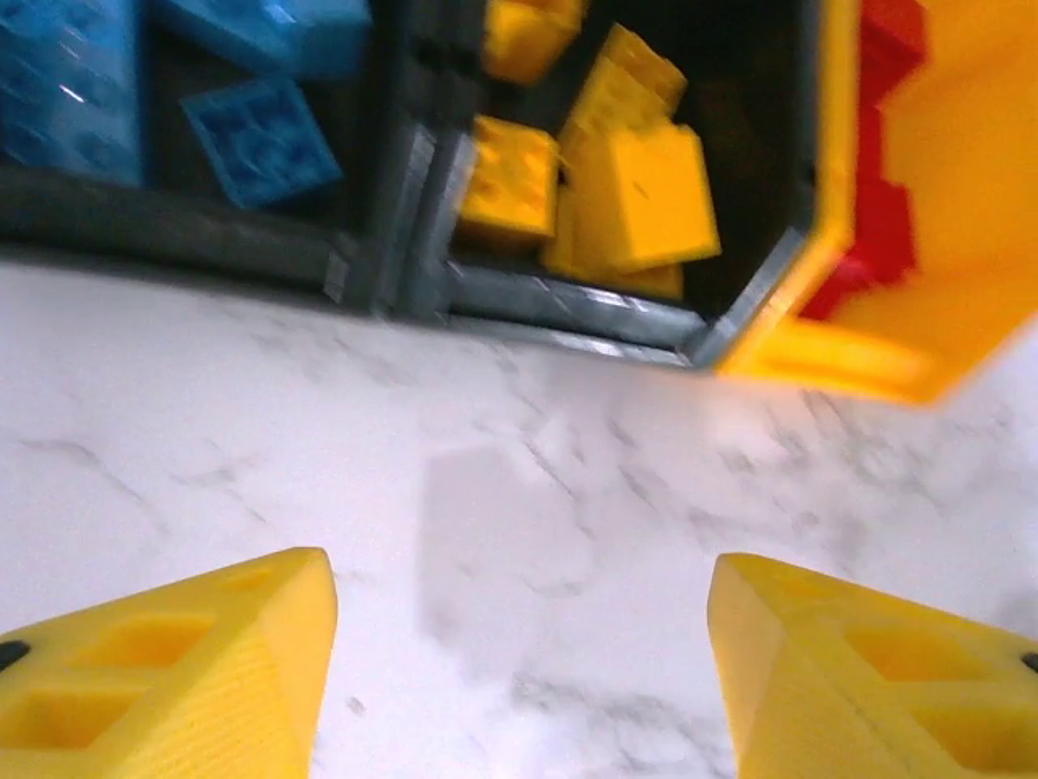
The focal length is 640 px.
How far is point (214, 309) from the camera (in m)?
0.202
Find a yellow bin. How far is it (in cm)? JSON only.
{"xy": [960, 122], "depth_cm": 25.9}
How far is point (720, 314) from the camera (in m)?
0.216
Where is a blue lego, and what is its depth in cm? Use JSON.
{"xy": [70, 52], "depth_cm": 16.3}
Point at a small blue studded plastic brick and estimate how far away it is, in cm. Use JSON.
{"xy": [257, 130], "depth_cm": 18.9}
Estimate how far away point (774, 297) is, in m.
0.210
